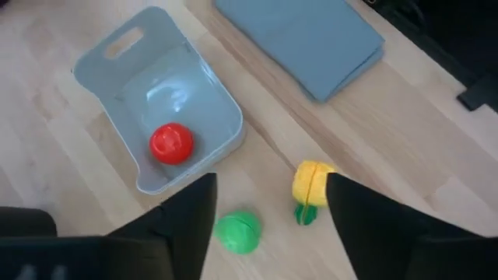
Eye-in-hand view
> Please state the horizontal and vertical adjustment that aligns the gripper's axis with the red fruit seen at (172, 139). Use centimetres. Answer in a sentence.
Aligning the claw with the red fruit seen at (172, 139) in the end effector's frame takes 10.6 centimetres left and 4.5 centimetres down.
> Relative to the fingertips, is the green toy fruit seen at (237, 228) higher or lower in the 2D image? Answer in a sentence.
The green toy fruit seen at (237, 228) is lower in the 2D image.
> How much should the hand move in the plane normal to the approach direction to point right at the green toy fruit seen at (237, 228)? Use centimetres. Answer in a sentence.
The alignment correction needed for the green toy fruit seen at (237, 228) in gripper coordinates is 2.5 centimetres left and 12.8 centimetres down.
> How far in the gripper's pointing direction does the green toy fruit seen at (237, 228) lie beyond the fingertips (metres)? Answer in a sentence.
The approach depth from the fingertips to the green toy fruit seen at (237, 228) is about 0.132 metres.
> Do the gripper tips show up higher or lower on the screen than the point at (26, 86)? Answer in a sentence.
In the photo, the gripper tips appear lower than the point at (26, 86).
